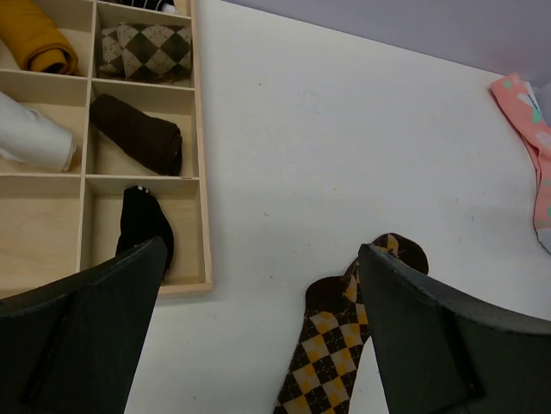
- the depth at the point at (335, 249)? Round it.
- 42 cm
- Tell me the distance between the point at (127, 325) and the point at (402, 270). Round it.
- 9 cm
- Next: the point at (127, 325) or the point at (98, 166), which is closer to the camera?
- the point at (127, 325)
- I'm wondering how far the point at (335, 249) is from the point at (98, 166). Round it.
- 29 cm
- Please report the distance between the lens and the point at (457, 97). Round it.
- 61 cm
- Distance of the point at (195, 72) from the lens? Round it.
- 39 cm
- What's the spatial distance between the point at (270, 159) and the point at (457, 97)? Round it.
- 41 cm
